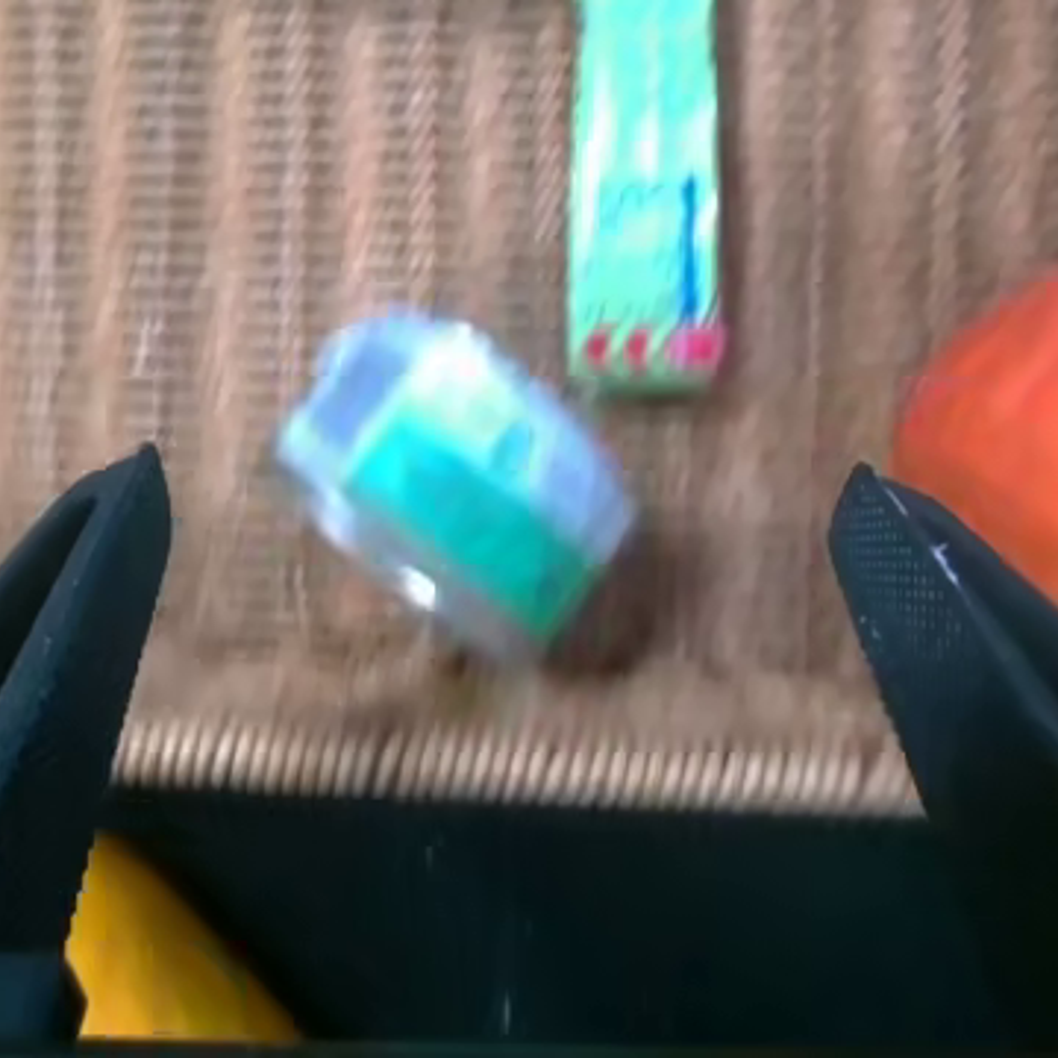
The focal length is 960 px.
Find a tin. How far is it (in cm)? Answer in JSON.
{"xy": [456, 483], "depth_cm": 15.1}
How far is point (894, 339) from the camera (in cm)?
20.5
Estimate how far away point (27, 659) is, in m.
0.093
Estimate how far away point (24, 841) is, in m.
0.085
